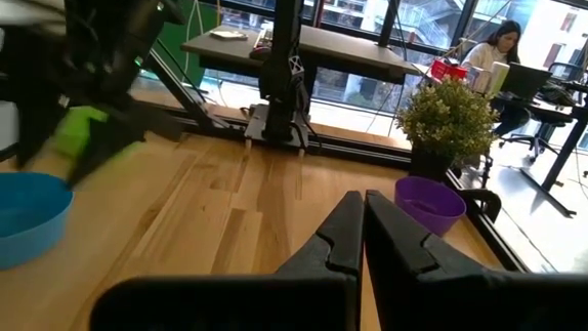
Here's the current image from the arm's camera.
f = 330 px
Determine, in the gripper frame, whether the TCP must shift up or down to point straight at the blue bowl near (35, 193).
Down.
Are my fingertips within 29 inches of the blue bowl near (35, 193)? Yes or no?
Yes.
